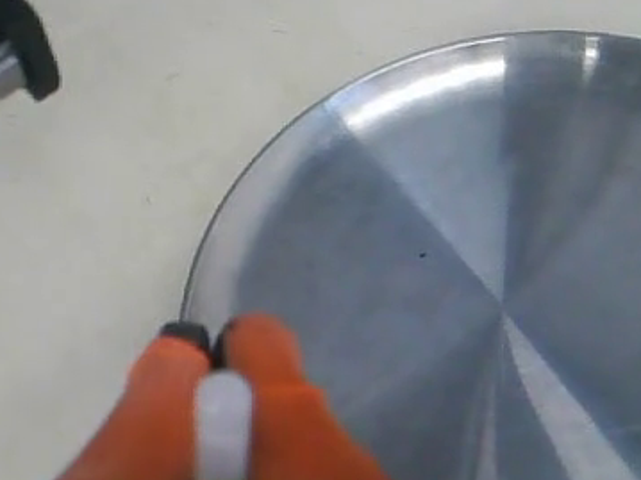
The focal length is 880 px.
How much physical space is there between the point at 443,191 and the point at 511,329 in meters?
0.067

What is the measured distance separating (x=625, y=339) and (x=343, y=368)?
0.099 m

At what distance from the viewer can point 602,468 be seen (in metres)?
0.305

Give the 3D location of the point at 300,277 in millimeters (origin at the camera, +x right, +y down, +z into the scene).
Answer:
(-8, 15, 367)

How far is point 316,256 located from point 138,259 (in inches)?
3.83

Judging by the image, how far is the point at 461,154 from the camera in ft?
1.256

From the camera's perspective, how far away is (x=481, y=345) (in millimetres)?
338

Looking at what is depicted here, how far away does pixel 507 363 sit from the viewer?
0.332 metres

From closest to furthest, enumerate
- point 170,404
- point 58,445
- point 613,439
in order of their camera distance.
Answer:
point 170,404
point 613,439
point 58,445

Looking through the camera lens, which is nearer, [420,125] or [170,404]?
[170,404]

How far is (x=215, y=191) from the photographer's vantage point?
42.3cm

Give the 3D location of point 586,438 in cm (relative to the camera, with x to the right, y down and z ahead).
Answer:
(8.6, 6.4, 31.1)

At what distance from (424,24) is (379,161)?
0.309 ft

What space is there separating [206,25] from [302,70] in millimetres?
81

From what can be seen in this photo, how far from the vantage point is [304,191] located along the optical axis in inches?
15.25

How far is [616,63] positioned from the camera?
0.379 meters

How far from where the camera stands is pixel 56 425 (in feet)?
1.255

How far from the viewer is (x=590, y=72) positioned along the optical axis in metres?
0.382

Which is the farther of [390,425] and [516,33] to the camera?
[516,33]

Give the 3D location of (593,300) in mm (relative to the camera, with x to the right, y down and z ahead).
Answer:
(97, 21, 336)

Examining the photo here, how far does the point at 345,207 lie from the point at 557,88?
0.103 meters

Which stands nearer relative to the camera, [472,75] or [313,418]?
[313,418]

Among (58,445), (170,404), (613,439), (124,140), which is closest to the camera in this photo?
(170,404)
